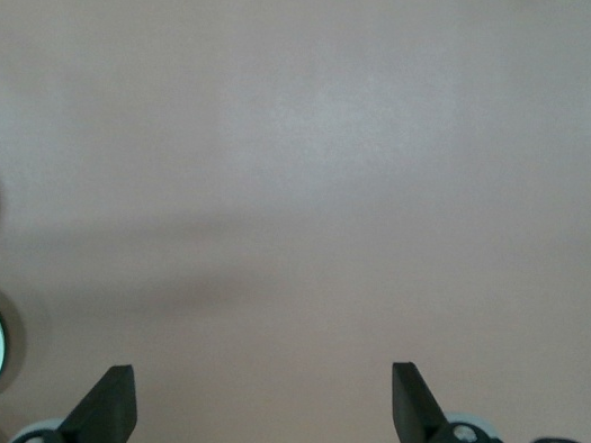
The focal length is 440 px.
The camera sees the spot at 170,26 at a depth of 586 mm.
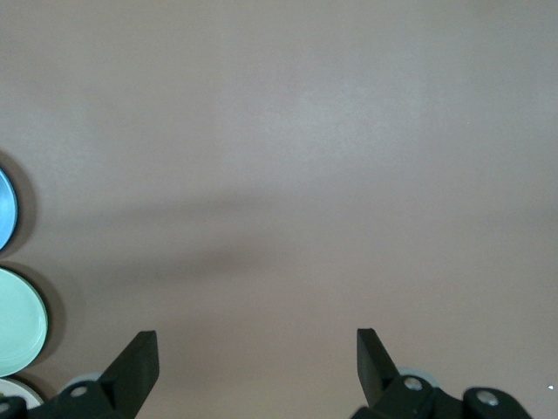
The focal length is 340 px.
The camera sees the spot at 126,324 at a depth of 594 mm.
